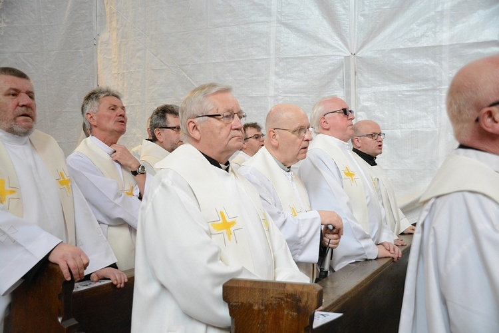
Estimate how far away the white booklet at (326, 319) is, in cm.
230.7
